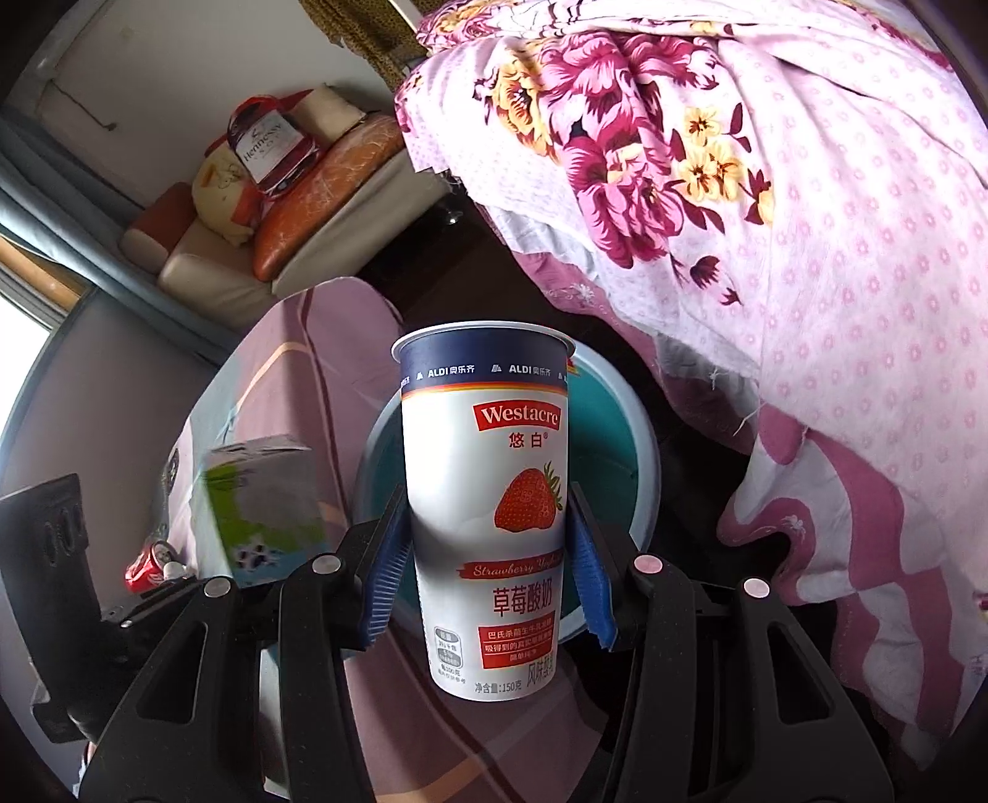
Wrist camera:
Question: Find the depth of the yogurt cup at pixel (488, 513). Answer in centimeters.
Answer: 9.3 cm

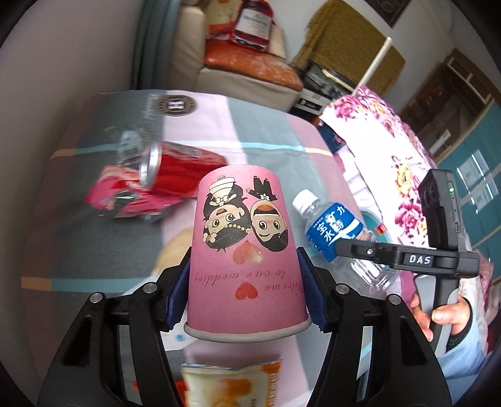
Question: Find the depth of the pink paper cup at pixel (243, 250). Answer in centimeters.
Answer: 7.8 cm

